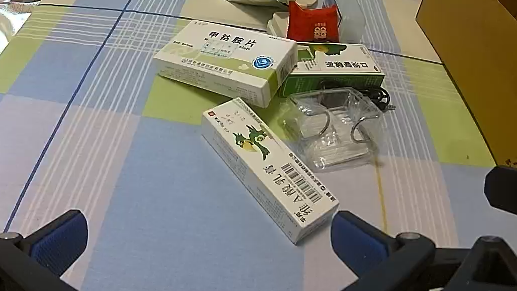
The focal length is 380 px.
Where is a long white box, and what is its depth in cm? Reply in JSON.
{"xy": [268, 168], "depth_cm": 27.6}
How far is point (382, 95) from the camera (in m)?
0.364
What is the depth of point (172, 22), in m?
0.447
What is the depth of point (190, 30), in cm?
38.1
